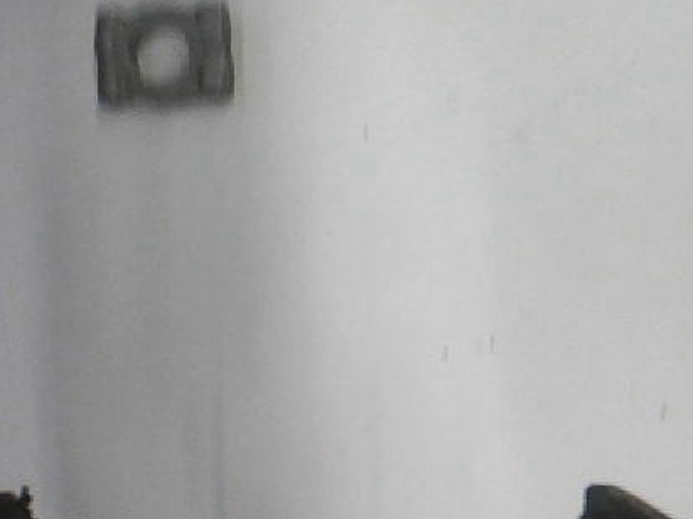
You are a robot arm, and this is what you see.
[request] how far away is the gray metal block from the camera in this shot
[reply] 31.0 centimetres.
